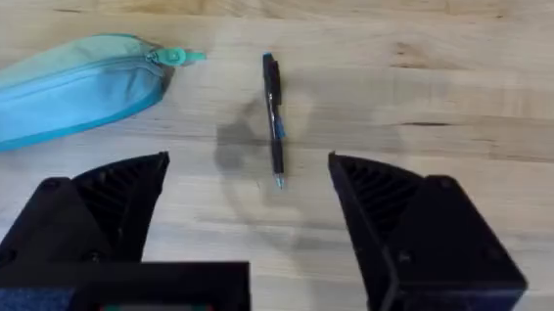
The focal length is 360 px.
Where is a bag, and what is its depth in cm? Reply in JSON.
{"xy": [56, 91], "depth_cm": 31.4}
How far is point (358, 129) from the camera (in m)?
0.386
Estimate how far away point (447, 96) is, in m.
0.378
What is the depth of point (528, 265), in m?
0.385
